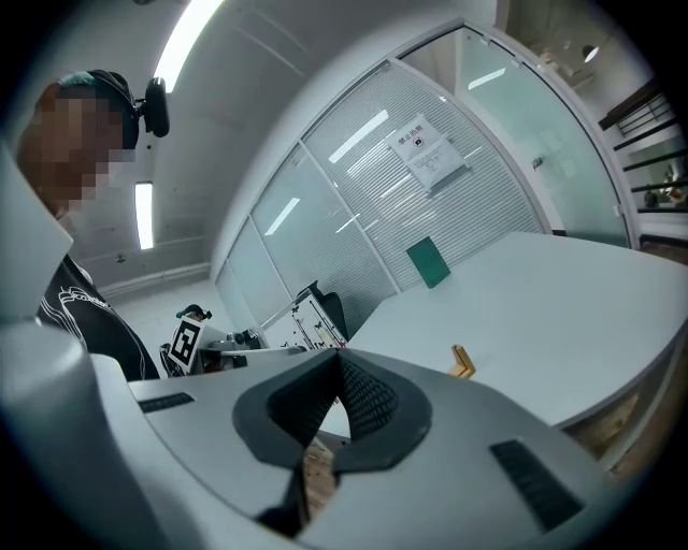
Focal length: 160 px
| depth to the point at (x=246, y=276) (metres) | 2.3 |
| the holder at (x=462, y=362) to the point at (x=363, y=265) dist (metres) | 1.1 |
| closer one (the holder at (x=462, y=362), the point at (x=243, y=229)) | holder at (x=462, y=362) |
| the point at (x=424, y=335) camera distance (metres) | 0.5 |
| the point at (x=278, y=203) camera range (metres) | 1.7 |
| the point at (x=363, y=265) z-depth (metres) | 1.3 |
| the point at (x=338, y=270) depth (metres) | 1.5 |
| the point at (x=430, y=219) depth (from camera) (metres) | 1.0 |
